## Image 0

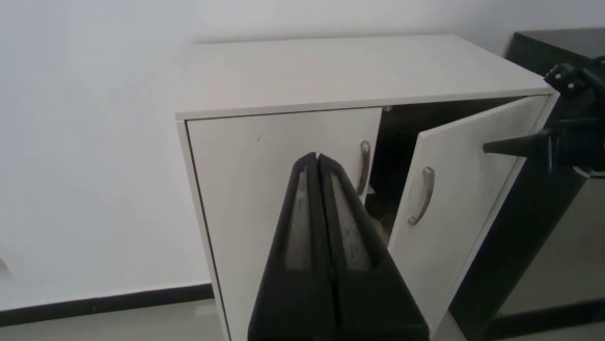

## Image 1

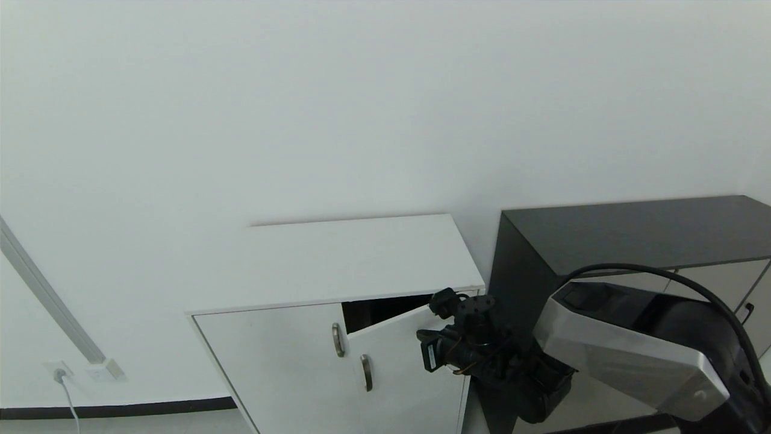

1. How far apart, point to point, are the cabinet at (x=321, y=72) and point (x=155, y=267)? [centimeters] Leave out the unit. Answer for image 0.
67.3
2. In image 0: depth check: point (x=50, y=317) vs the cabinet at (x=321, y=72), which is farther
point (x=50, y=317)
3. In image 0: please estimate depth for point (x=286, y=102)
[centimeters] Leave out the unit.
37.4
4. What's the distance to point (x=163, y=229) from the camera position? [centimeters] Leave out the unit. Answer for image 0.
77.7
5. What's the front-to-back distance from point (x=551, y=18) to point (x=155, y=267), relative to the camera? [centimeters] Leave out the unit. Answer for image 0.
16.9
